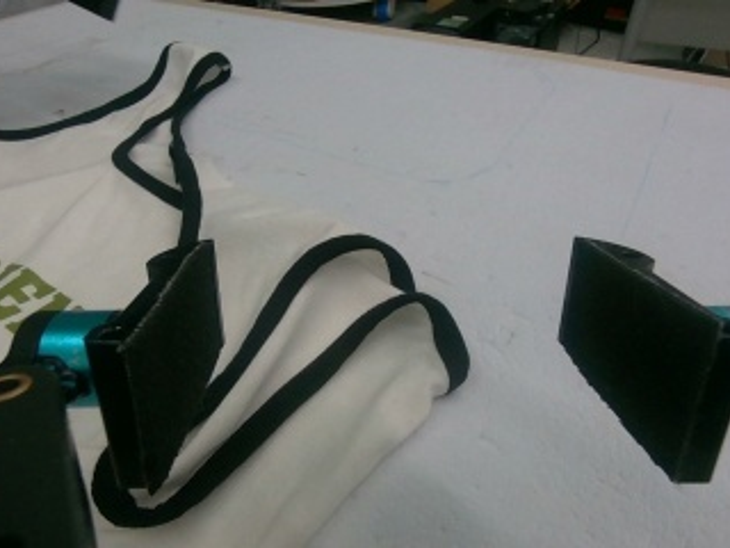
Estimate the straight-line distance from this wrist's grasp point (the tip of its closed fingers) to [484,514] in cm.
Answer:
7.1

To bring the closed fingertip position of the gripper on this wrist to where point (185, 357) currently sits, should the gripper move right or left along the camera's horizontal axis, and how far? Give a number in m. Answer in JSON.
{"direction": "left", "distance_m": 0.035}

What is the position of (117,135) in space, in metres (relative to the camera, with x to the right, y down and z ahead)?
(-0.161, -0.090, 0.313)

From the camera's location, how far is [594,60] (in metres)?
0.381

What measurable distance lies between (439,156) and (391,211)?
0.196 ft

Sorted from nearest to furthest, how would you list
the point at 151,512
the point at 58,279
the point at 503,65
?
the point at 151,512 < the point at 58,279 < the point at 503,65

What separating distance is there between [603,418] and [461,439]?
0.045 m

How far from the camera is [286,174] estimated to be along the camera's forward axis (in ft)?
0.887

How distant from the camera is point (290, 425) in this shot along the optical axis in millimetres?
153

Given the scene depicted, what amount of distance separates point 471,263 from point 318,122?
0.160m

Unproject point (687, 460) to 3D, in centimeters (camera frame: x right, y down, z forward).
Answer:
(4.8, 2.8, 7.5)

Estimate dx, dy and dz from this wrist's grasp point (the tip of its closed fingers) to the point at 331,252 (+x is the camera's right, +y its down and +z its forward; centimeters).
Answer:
(-1.7, -1.5, 8.7)

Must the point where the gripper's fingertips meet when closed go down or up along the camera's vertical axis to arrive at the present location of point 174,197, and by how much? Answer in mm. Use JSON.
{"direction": "up", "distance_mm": 45}

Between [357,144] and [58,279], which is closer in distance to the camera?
[58,279]

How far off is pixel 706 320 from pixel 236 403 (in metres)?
0.130

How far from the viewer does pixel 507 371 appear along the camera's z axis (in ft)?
0.566

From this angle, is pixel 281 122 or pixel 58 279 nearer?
pixel 58 279

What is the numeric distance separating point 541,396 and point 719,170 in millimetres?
183

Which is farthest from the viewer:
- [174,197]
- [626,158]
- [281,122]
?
[281,122]

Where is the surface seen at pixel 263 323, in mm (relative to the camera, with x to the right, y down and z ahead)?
(-37, 18, 179)

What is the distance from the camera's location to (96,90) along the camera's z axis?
377 millimetres

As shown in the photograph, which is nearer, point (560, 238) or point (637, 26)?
point (560, 238)

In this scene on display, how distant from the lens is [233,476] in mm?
142

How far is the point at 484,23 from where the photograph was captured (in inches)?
61.91

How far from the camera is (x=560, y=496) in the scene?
0.141 metres

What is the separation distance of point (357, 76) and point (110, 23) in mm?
324

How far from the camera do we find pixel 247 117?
0.326 metres
